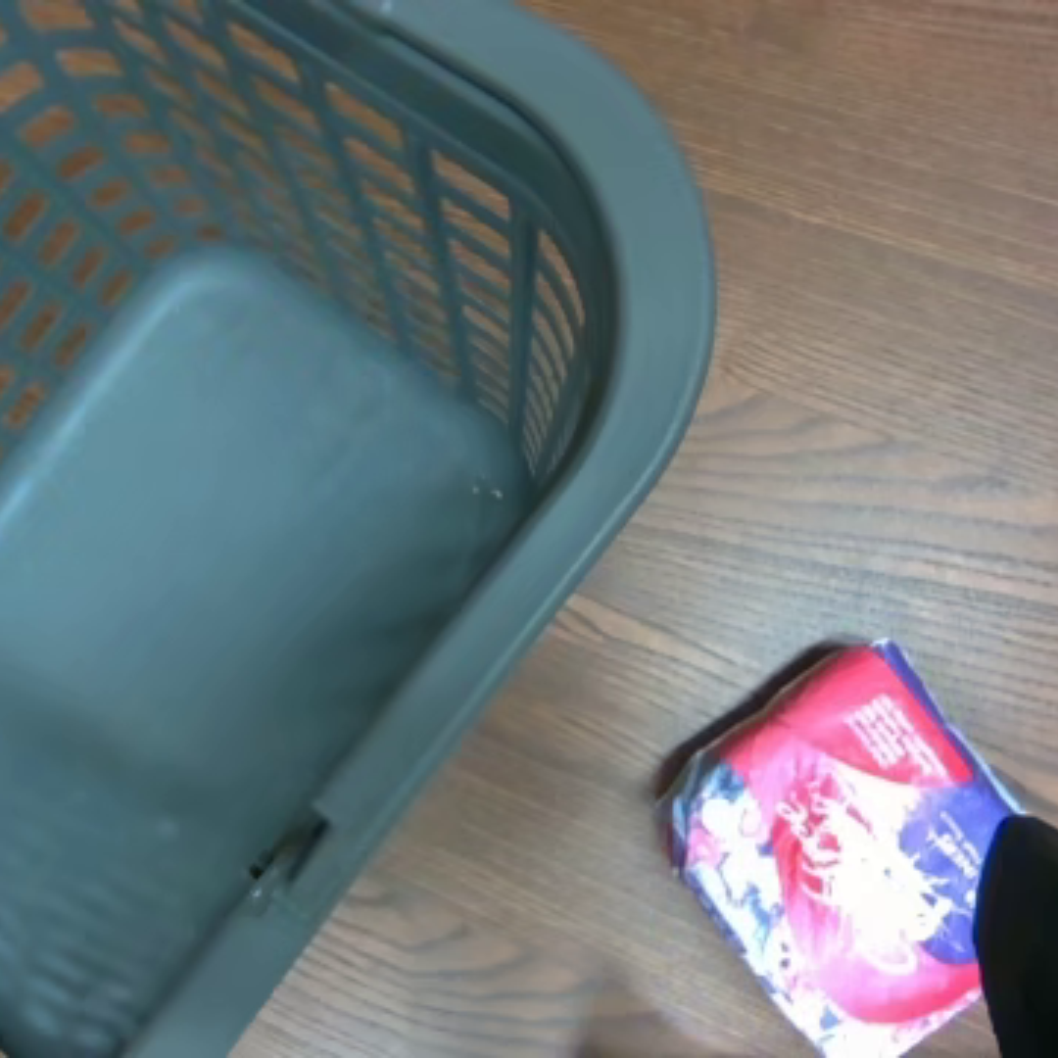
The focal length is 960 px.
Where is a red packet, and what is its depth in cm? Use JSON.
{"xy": [836, 806], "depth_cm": 37.8}
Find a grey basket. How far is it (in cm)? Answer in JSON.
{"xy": [119, 333], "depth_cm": 47.1}
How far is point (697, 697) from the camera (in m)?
0.447
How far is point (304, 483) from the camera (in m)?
0.462
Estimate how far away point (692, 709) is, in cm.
44.6
